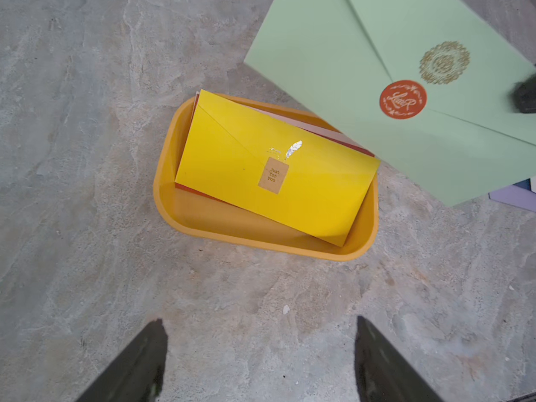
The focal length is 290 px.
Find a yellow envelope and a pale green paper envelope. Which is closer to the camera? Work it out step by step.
Yellow envelope: pixel (265, 166), depth ~ 33.0 cm
Pale green paper envelope: pixel (362, 11), depth ~ 18.3 cm
Depths: 18.3 < 33.0
Answer: pale green paper envelope
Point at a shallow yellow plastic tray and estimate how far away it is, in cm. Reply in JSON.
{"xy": [200, 215], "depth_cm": 34.3}
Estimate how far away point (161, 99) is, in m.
0.39
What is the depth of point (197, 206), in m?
0.35
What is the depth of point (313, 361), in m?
0.30
